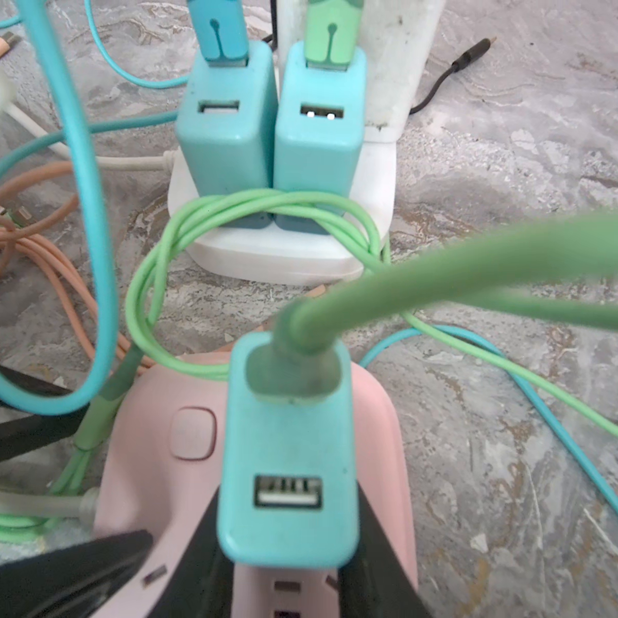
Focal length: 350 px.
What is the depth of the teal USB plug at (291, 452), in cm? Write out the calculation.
Physical size ≈ 2.5 cm
Endpoints: (224, 447), (355, 457)
Apparent size = √((355 − 224)² + (457 − 447)²) = 131 px
Distance = focal length × physical size / apparent size = 350 × 2.5 / 131 = 6.7 cm
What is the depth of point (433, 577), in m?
0.124
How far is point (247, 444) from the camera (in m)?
0.066
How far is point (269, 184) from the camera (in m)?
0.119
